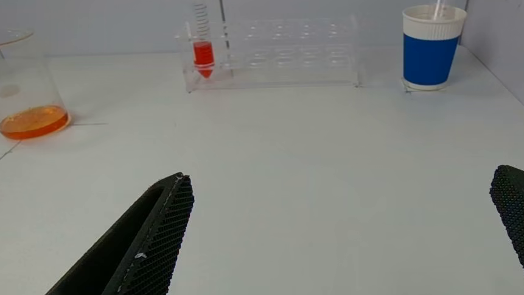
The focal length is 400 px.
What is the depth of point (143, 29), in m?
0.662
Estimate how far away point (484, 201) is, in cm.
33.8
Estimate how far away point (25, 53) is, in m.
0.413
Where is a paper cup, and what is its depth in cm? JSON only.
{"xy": [431, 36], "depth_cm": 47.1}
